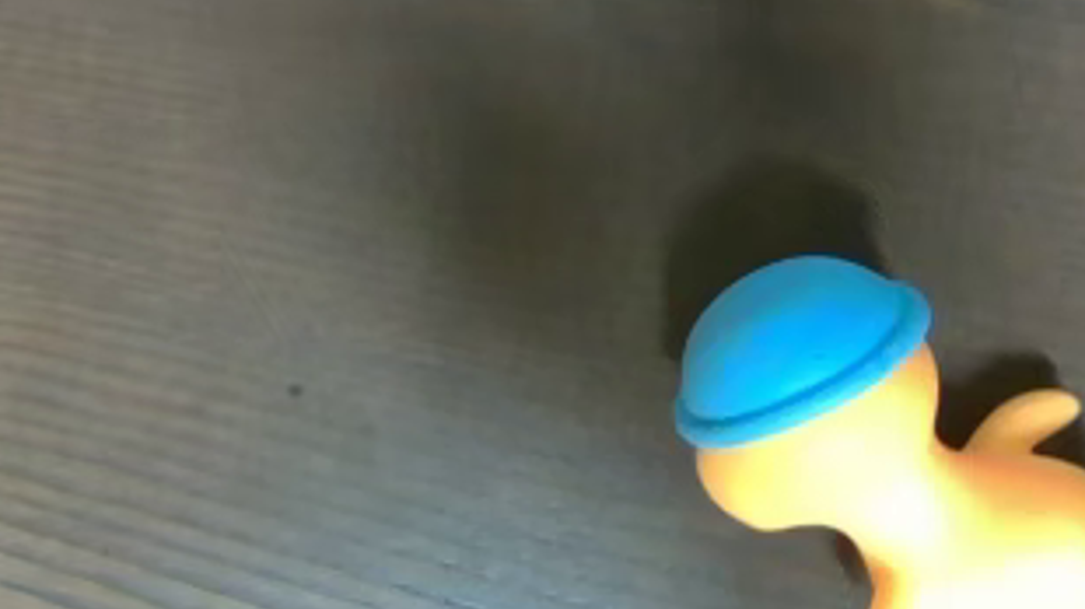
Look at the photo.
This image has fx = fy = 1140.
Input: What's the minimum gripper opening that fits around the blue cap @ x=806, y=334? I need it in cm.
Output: 3.0 cm
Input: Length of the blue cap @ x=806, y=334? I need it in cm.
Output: 4.7 cm
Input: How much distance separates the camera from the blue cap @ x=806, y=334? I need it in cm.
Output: 21.3 cm
